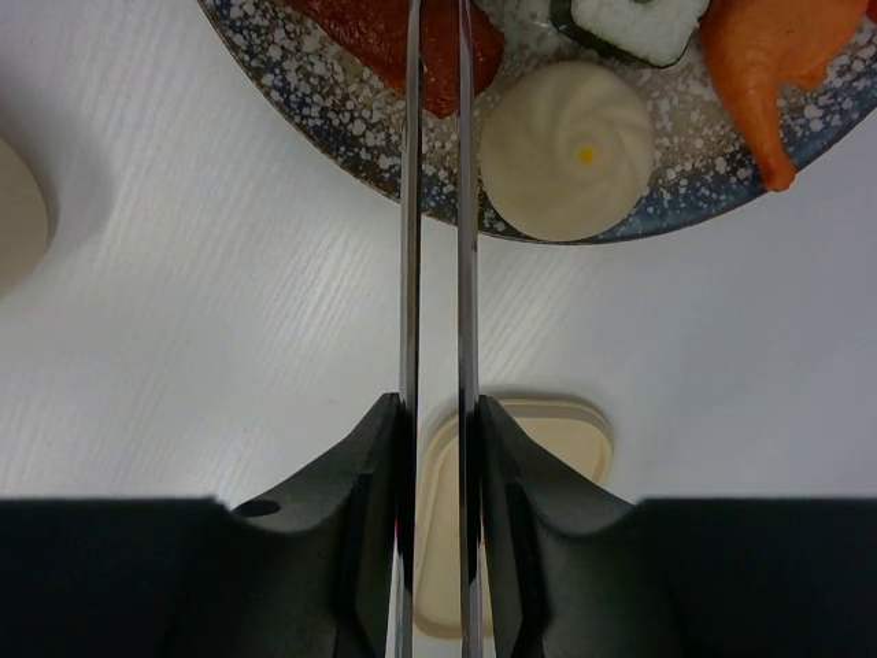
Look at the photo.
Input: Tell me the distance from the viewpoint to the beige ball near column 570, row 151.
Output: Around 16 centimetres.
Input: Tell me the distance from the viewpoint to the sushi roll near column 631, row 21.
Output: Around 16 centimetres.
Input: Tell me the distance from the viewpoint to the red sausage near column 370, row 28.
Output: Around 16 centimetres.
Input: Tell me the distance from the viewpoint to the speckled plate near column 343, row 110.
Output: Around 18 centimetres.
